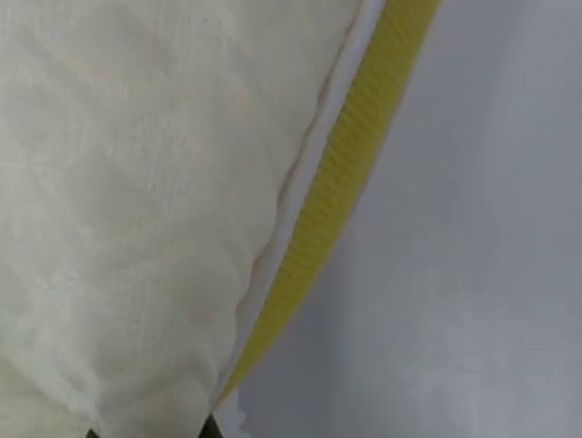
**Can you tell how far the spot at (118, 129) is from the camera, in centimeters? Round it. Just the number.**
12

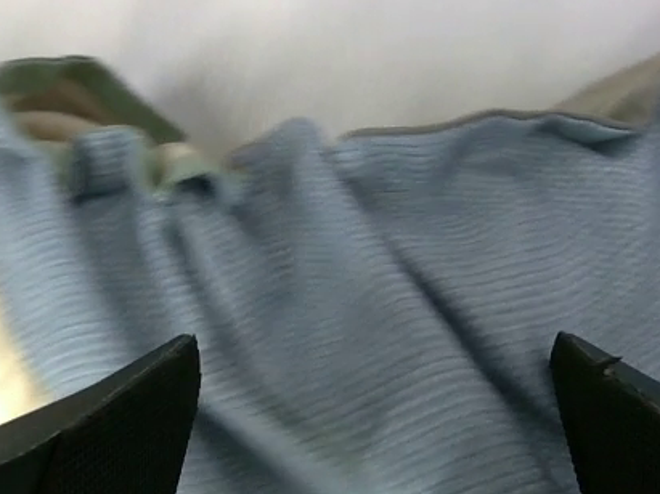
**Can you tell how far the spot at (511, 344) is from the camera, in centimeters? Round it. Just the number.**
16

